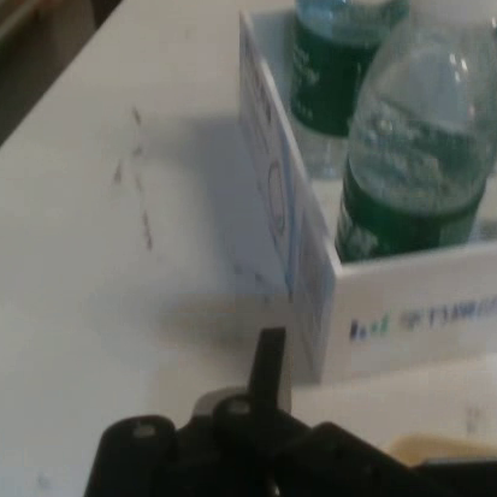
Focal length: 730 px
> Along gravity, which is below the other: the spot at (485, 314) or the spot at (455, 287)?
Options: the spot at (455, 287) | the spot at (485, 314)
the spot at (485, 314)
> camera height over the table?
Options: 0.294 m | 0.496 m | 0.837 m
0.294 m
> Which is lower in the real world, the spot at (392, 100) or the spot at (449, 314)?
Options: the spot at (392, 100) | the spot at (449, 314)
the spot at (449, 314)
